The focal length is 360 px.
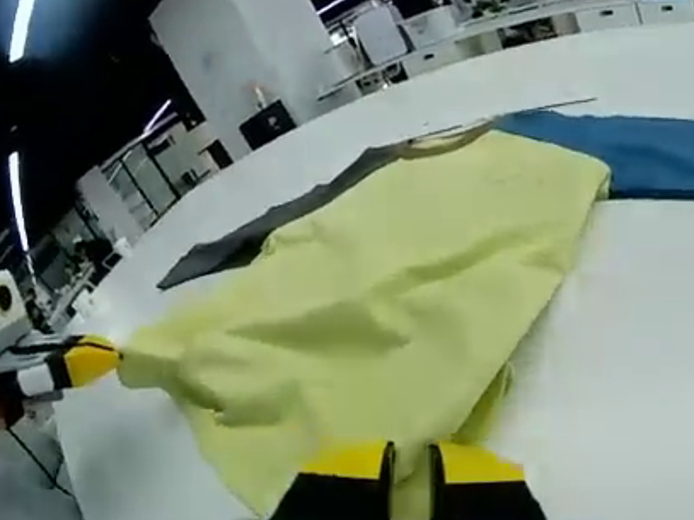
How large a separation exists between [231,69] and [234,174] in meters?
1.978

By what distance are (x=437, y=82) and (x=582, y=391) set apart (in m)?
0.792

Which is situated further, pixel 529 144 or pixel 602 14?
pixel 602 14

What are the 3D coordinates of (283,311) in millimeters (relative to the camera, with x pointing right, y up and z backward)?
(-42, -33, -235)

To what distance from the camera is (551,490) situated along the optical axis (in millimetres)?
89

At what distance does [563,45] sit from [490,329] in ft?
2.606

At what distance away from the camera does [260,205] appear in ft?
1.966

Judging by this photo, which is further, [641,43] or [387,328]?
[641,43]

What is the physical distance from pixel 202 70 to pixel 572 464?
337.9cm

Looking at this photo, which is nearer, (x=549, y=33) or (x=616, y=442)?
(x=616, y=442)

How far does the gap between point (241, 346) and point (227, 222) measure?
1.476 ft

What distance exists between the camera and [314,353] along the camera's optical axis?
0.200 meters

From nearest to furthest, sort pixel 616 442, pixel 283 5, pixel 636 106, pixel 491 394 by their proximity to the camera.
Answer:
1. pixel 616 442
2. pixel 491 394
3. pixel 636 106
4. pixel 283 5

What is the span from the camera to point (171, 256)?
709 mm

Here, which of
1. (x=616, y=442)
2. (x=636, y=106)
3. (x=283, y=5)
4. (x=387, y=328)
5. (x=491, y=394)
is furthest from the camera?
(x=283, y=5)

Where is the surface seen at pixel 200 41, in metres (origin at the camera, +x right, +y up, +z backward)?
(-1.315, 1.828, -2.475)

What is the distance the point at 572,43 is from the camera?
1.897 feet

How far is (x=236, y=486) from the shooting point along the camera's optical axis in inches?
6.32

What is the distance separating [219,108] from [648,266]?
3.291 meters

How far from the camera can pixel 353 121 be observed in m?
0.798

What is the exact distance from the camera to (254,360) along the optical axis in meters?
0.214

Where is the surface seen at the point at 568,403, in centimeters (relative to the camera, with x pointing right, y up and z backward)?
(8.2, -5.5, -11.0)

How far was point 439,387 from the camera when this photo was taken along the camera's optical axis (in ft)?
0.452
